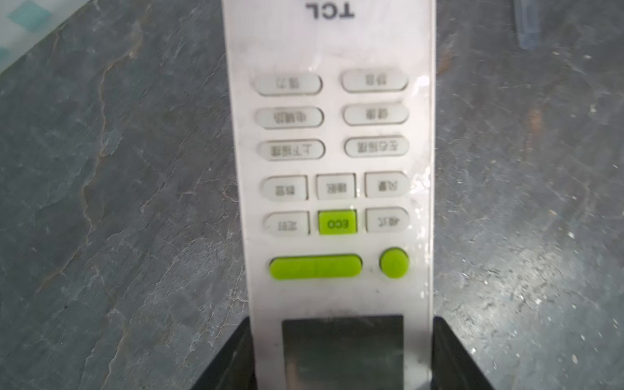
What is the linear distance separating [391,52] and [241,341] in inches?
3.38

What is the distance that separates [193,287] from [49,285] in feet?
0.46

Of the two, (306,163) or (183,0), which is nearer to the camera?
(306,163)

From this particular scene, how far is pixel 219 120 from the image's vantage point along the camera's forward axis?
27.4cm

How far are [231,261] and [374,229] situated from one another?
0.22 m

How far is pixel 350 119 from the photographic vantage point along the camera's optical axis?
7.1cm

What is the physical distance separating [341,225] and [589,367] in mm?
307

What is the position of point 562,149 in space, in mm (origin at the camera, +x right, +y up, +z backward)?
(235, 39, -226)

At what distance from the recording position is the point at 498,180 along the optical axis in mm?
234

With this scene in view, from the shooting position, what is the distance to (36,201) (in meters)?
0.30

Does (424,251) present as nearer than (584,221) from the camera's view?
Yes

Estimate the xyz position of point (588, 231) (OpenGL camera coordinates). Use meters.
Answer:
(0.253, -0.032, -0.221)

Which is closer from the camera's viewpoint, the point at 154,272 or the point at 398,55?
the point at 398,55

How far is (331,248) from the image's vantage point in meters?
0.08

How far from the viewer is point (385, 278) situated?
0.259ft

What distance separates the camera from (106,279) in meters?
0.29

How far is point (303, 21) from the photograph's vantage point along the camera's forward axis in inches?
2.72

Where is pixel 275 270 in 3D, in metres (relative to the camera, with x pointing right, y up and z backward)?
(-0.010, -0.020, -0.080)

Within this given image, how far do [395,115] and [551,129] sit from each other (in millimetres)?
259

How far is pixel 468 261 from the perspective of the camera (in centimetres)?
23.7

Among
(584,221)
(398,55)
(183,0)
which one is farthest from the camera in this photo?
(183,0)

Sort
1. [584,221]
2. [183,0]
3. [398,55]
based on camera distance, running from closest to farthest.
[398,55] → [584,221] → [183,0]
